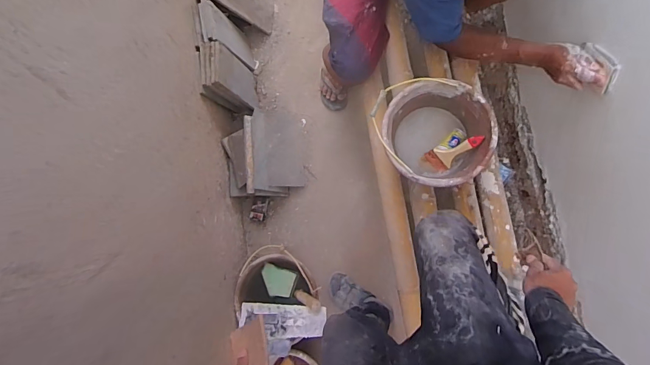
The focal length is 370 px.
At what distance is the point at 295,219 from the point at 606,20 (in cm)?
109.7

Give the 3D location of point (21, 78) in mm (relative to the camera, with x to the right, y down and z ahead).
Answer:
(-459, -158, 547)

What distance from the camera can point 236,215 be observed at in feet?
4.509

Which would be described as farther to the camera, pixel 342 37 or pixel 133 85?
pixel 342 37

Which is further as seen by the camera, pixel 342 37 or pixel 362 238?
pixel 362 238

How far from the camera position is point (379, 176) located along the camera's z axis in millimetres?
1164

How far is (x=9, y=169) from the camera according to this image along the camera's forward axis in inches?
20.12

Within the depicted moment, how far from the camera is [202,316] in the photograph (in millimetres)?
989

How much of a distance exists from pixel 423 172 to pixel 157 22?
874mm

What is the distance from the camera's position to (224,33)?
4.344 ft

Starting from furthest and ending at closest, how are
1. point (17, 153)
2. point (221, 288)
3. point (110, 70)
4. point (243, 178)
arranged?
point (243, 178), point (221, 288), point (110, 70), point (17, 153)

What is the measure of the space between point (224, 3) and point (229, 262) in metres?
0.952

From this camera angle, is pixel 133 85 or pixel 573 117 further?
pixel 573 117

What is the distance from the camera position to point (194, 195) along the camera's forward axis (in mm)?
1075

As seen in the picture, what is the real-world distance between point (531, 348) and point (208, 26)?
1.262m

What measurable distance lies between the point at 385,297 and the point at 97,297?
3.284 ft

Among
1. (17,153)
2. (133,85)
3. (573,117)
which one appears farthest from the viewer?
(573,117)

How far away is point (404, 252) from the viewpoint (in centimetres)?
111.6

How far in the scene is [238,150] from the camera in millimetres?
1359

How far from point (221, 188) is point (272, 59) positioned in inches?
24.33

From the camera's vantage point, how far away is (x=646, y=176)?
2.671 ft

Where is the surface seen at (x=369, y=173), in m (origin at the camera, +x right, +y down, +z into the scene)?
(0.173, -0.037, 1.431)

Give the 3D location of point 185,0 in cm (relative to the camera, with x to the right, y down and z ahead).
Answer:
(-47.3, -61.5, 122.0)
